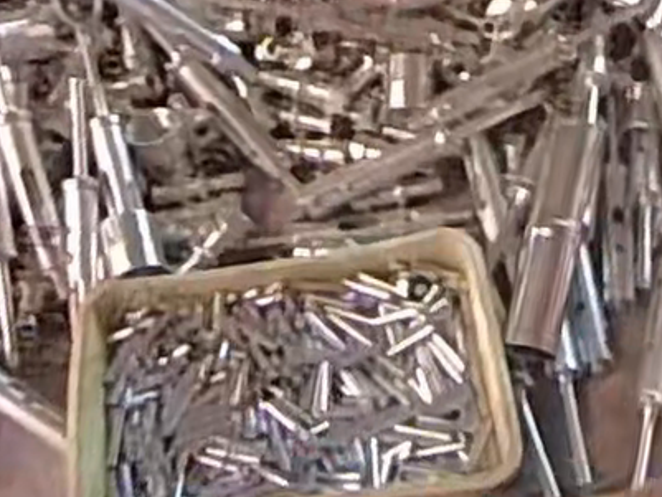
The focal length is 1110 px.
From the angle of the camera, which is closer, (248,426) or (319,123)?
(248,426)

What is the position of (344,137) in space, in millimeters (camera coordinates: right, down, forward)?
(8, -64, 646)

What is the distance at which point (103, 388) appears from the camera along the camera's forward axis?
1.830ft

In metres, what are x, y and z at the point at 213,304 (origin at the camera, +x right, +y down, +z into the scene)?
(-0.058, 0.028, 0.579)

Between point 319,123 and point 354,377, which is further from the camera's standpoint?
point 319,123

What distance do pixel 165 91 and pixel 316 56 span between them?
0.289 ft

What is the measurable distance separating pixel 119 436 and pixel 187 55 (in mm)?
213

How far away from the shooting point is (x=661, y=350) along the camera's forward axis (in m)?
0.549

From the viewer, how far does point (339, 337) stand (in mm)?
572

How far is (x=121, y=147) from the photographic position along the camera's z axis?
61.4cm

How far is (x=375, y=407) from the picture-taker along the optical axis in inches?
21.77

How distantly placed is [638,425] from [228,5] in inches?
12.81

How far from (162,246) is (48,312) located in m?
0.067

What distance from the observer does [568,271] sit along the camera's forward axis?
0.547 metres

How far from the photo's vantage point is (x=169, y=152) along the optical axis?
24.91 inches

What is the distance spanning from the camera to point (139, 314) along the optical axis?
0.576 m

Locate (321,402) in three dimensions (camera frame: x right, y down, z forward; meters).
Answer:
(-0.004, 0.075, 0.557)

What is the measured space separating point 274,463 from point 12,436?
0.142 m

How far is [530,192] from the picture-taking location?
0.587 meters

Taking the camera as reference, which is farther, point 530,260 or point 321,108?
point 321,108

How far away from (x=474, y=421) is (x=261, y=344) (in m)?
0.114
